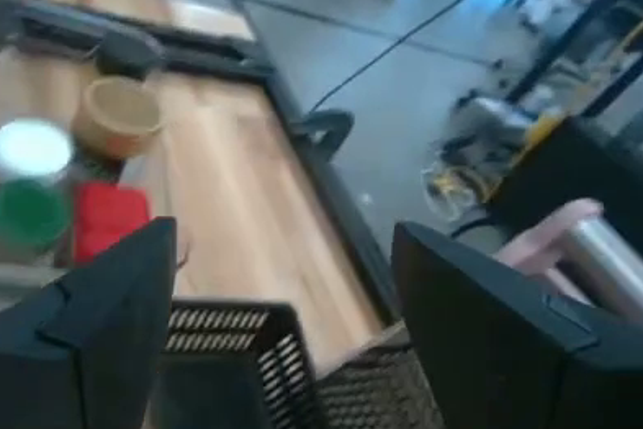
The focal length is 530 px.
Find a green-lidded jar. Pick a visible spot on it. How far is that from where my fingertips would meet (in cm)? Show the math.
Where the fingertips would meet: at (298, 237), depth: about 10.9 cm
Green-lidded jar: at (26, 210), depth: about 28.2 cm
Forward = object depth - fingertip depth = 28.2 - 10.9 = 17.3 cm
Right of the fingertips: about -12.8 cm
Down from the fingertips: about 1.5 cm
Straight-line distance = sqrt(forward^2 + right^2 + down^2) = sqrt(17.3^2 + (-12.8)^2 + 1.5^2) = 21.6 cm
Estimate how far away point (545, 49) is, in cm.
336.0
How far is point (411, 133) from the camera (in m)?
2.746
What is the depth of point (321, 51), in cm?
302.1
